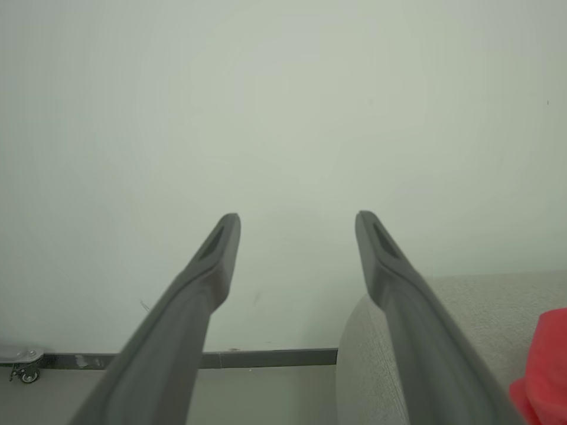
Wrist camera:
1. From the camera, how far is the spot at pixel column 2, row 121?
Approximately 0.606 m.
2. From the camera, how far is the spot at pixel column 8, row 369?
Approximately 0.749 m.
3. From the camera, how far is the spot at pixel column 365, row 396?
Approximately 0.321 m.
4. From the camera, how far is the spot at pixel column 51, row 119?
Approximately 0.604 m.
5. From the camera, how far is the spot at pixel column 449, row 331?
Approximately 0.064 m.
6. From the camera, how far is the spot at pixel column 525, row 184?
Approximately 0.610 m.
